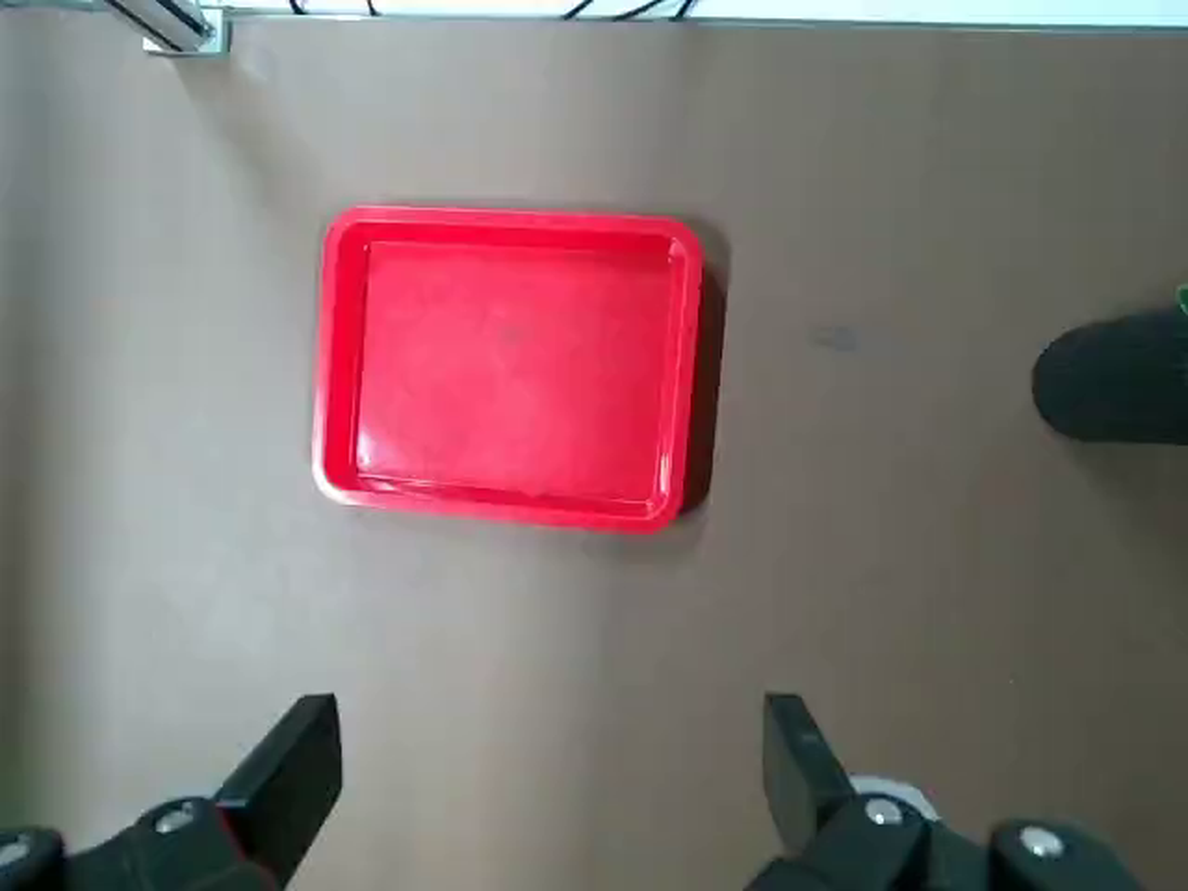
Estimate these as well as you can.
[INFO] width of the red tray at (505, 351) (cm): 32.9
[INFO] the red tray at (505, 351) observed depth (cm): 64.5
